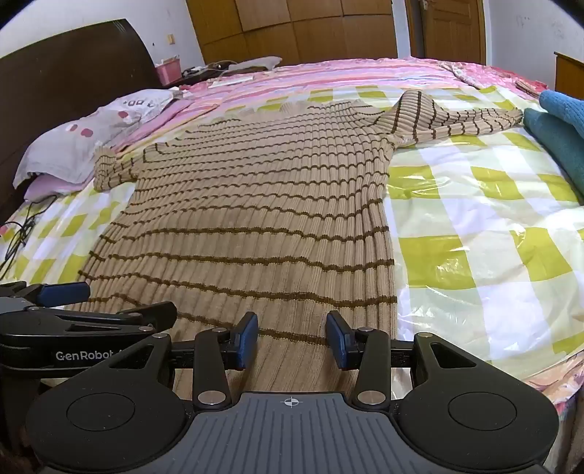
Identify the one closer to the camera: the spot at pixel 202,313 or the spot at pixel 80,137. Of the spot at pixel 202,313 and the spot at pixel 80,137, the shallower in depth is the spot at pixel 202,313.
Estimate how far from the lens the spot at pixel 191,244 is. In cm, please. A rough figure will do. The spot at pixel 191,244 has a depth from the camera of 24 cm.
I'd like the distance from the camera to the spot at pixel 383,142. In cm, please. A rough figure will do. The picture puts the spot at pixel 383,142 at a depth of 29 cm.
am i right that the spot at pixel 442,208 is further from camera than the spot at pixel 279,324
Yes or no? yes
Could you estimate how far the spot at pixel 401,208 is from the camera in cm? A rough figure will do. The spot at pixel 401,208 is at a depth of 24 cm.
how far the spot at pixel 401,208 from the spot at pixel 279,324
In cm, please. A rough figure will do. The real-world distance between the spot at pixel 401,208 and the spot at pixel 279,324 is approximately 16 cm.
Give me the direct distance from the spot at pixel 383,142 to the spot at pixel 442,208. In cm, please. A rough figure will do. Between the spot at pixel 383,142 and the spot at pixel 442,208, the distance is 12 cm.
